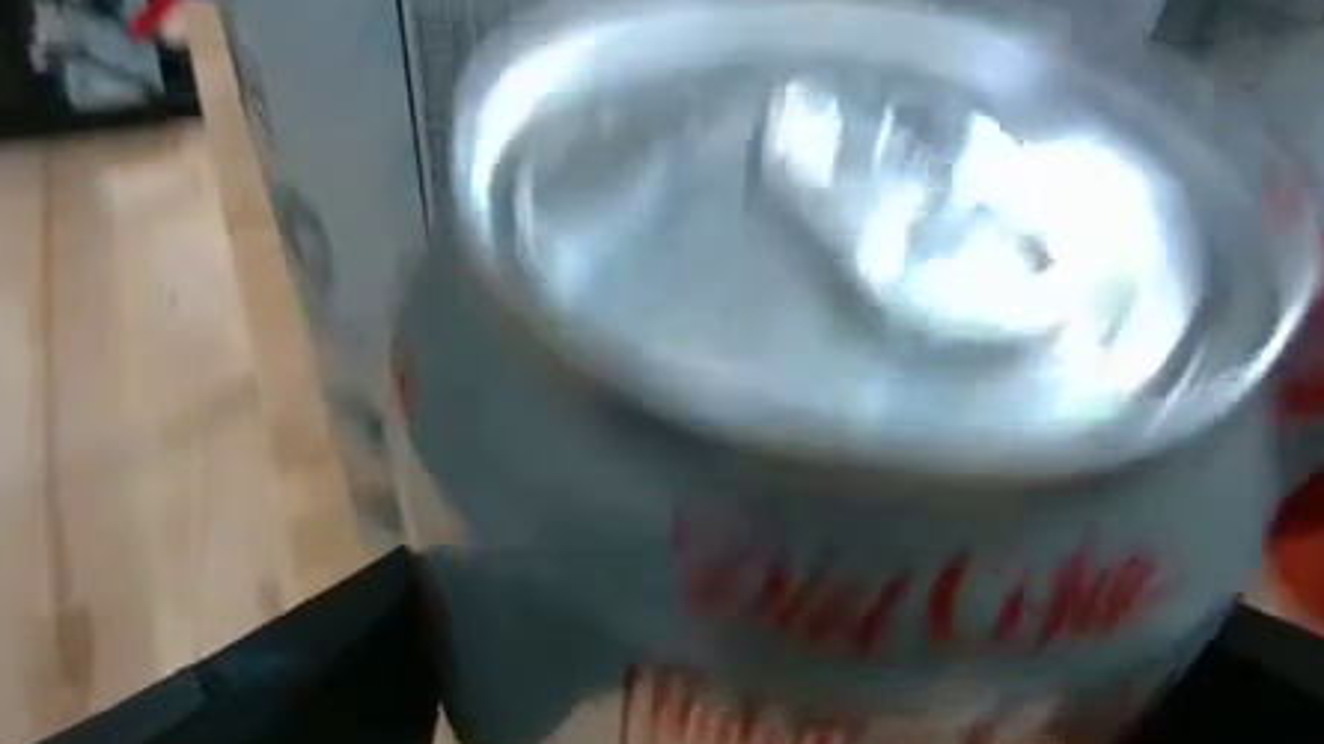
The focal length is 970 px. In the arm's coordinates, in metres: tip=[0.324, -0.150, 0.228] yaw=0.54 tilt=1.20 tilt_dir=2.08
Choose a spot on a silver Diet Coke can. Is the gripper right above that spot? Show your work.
Silver Diet Coke can: pixel (855, 498)
Spot straight below the gripper: (774, 592)
Error right in the image: about -0.004 m
Error up in the image: about -0.029 m (measured in the arm's xy plane; from this camera angle, the point appears above the landing spot)
Image right, in the arm's axes = (cos(yaw), sin(yaw)) = (cos(0.54), sin(0.54)) = (0.858, 0.514)
Image up, in the arm's axes = (-sin(yaw), cos(yaw)) = (-0.514, 0.858)
Move = error right * image right + error up * image up = -0.004 * (0.858, 0.514) + (-0.029) * (-0.514, 0.858) = (0.011, -0.027) m
Target = tip + move = (0.324, -0.150) + (0.011, -0.027) = (0.335, -0.177) m
Length of the move = sqrt(0.011^2 + (-0.027)^2) = 0.029 m
Lined up (within 0.02 m)? 0.029 >= 0.02, so no
